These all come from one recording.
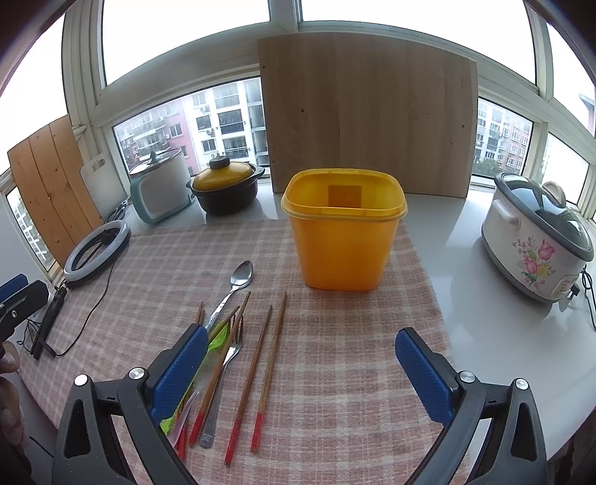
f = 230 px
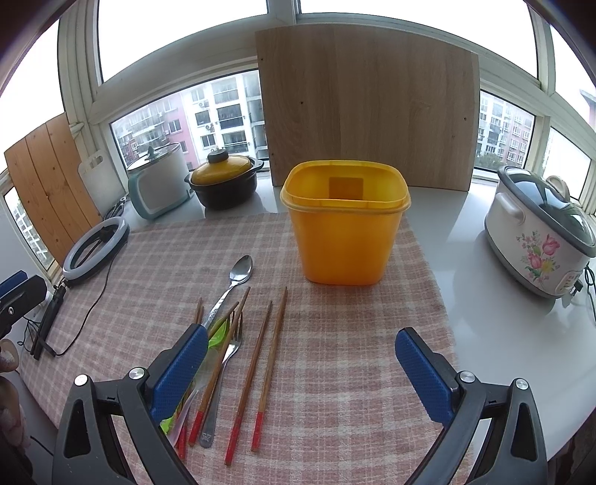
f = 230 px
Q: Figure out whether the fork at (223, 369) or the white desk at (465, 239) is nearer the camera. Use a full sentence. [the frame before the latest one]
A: Checking the white desk at (465, 239) against the fork at (223, 369), the one with less depth is the fork.
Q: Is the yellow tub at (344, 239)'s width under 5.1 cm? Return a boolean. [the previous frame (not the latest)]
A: False
